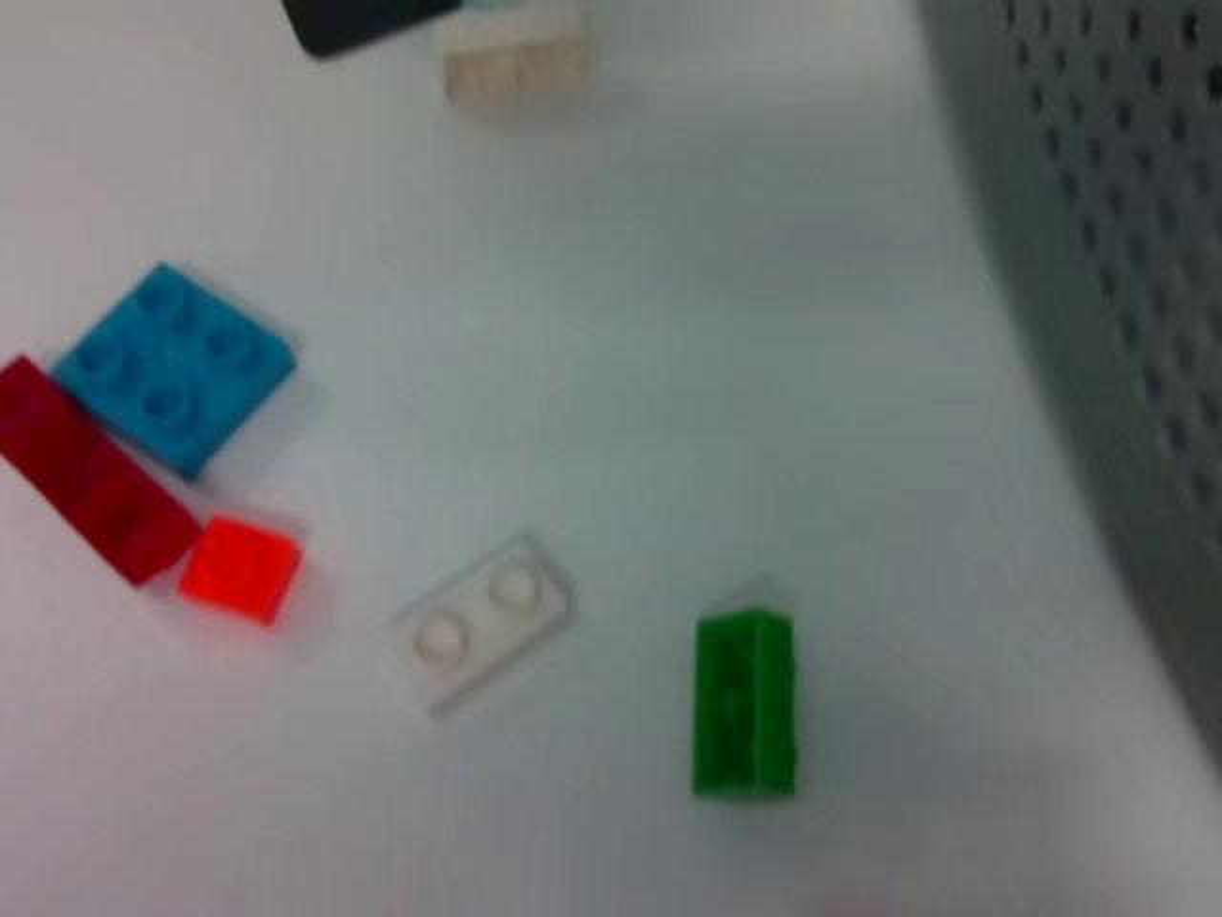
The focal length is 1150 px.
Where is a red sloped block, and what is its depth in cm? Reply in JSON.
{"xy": [134, 524], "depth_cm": 20.5}
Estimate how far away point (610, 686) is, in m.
0.211
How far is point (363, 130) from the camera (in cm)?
25.1
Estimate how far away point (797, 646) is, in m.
0.217
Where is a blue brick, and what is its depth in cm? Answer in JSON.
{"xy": [176, 367], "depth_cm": 21.6}
